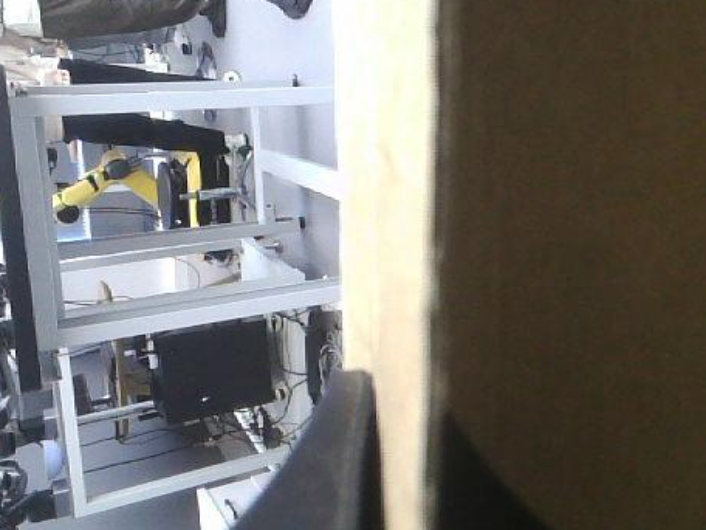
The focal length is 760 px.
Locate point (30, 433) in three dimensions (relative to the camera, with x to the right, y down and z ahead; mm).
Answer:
(-945, 490, 2323)

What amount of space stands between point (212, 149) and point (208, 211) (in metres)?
0.27

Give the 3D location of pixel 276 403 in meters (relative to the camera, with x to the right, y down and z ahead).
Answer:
(-0.287, 0.520, 2.922)

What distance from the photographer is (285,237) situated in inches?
118.22

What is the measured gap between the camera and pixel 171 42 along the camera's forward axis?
3.85 m

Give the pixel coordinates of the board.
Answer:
(629, 200)

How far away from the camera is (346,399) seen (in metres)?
0.11

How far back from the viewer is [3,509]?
2.42 m

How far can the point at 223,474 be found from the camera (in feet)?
8.89

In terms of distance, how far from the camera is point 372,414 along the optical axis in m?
0.10

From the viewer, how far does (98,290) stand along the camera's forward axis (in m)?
3.14

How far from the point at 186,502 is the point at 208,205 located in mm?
1233

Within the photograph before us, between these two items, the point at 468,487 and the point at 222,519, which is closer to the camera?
the point at 468,487

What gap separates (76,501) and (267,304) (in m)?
0.83

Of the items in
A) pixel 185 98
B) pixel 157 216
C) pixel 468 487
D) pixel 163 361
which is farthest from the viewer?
pixel 157 216

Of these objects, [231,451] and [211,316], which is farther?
[231,451]

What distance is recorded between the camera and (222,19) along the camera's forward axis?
3426mm

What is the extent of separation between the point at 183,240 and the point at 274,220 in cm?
37.0
